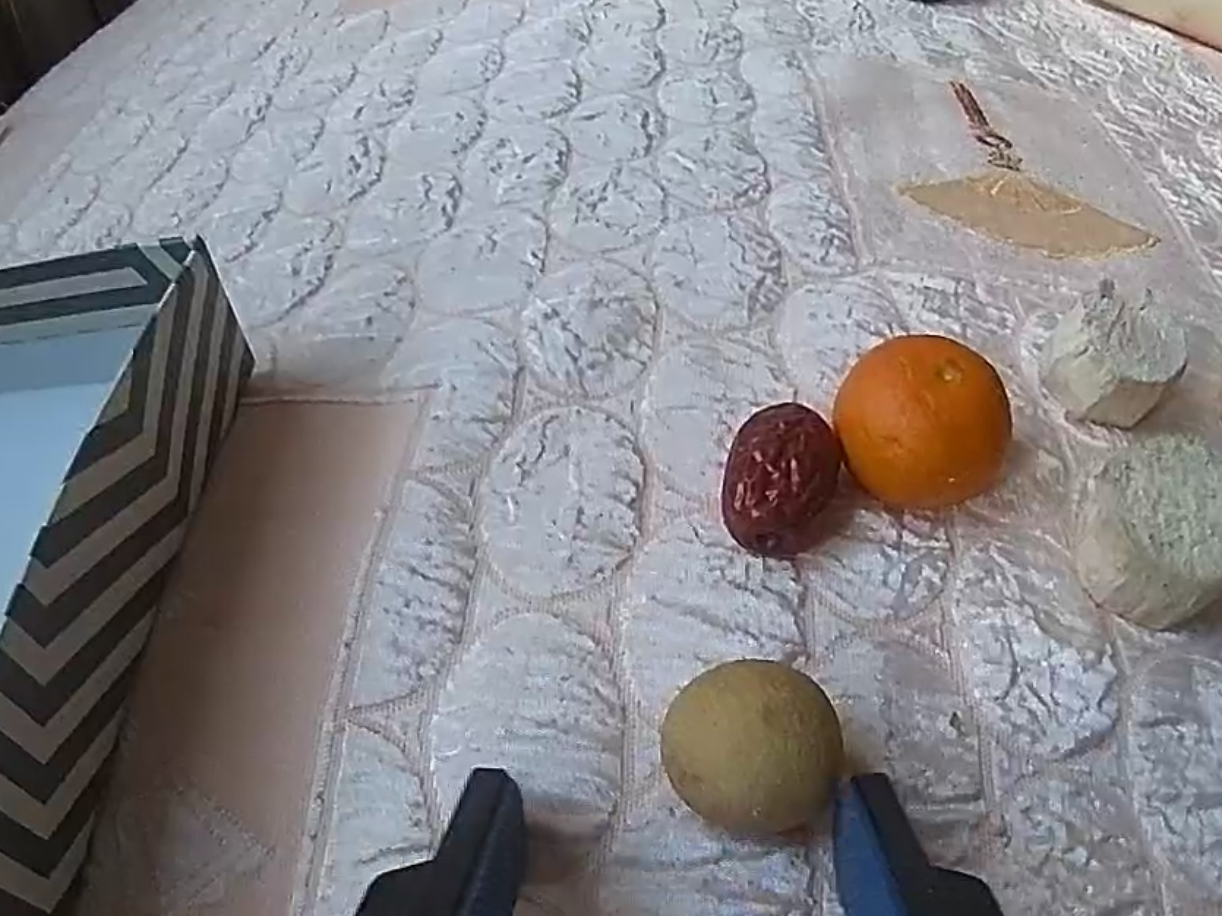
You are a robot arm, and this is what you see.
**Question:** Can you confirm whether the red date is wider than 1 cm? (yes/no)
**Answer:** yes

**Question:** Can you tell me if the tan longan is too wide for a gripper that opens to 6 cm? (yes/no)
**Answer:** no

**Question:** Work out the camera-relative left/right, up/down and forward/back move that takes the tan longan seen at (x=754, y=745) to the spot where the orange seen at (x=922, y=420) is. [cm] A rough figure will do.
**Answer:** 3 cm to the right, 5 cm up and 3 cm forward

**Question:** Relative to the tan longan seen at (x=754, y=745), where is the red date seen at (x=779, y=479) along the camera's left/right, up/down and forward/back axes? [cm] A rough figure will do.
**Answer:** 1 cm to the right, 4 cm up and 3 cm forward

